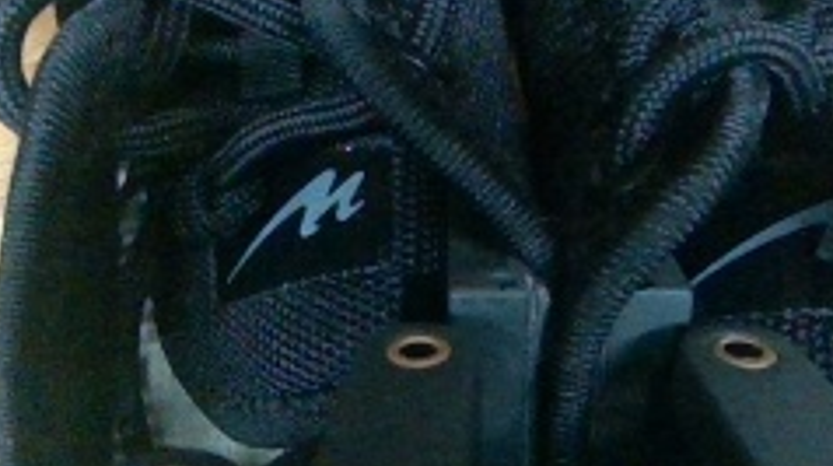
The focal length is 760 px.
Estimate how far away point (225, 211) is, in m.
0.098
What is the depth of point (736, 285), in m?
0.091
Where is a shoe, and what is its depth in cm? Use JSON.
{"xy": [267, 113], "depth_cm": 9.8}
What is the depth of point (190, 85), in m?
0.101
